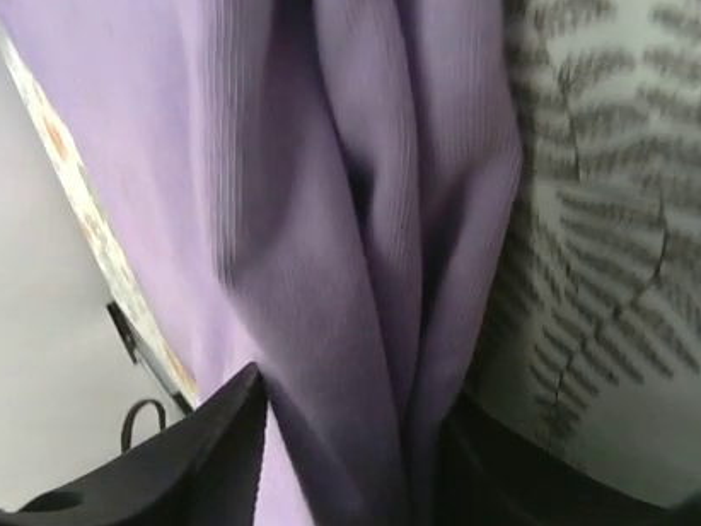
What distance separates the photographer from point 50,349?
79.6 centimetres

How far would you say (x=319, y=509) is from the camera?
4.90 inches

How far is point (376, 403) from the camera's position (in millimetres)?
109

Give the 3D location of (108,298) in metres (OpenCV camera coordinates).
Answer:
(-0.296, 0.043, 0.814)

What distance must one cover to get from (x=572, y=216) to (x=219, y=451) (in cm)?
5.9

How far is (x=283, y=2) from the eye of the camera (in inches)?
3.63

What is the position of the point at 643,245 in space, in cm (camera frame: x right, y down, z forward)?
(3.6, -0.2, 8.2)

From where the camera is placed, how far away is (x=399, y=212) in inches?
3.78

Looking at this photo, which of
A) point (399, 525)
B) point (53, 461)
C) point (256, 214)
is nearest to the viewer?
point (256, 214)

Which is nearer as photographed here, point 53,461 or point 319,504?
point 319,504

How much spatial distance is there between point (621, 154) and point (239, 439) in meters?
0.071

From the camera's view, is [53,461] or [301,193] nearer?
[301,193]

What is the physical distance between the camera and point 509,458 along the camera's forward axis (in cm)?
9.1

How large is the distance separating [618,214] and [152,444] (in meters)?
0.071

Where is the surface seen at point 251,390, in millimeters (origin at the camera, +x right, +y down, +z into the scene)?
(-18, 24, 123)

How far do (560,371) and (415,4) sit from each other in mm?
60

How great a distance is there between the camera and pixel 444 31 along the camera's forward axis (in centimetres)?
8.4

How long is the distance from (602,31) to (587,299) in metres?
0.037

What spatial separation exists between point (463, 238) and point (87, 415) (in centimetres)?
85.9

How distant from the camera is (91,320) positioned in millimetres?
813

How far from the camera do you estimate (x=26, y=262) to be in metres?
0.749

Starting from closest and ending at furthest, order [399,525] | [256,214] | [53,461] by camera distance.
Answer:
1. [256,214]
2. [399,525]
3. [53,461]
